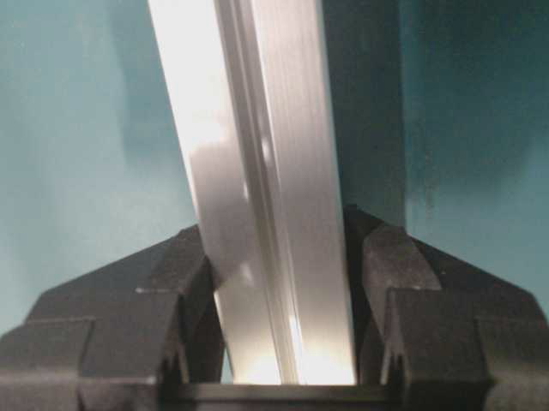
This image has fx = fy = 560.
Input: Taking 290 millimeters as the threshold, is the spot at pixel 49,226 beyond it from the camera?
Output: No
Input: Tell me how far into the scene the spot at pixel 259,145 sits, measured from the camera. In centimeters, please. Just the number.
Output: 11.2
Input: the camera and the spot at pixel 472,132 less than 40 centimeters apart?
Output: Yes
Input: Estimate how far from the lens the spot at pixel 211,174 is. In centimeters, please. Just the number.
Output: 11.0
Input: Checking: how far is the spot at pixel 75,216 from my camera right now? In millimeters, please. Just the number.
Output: 176
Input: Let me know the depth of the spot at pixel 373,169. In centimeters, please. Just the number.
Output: 16.4
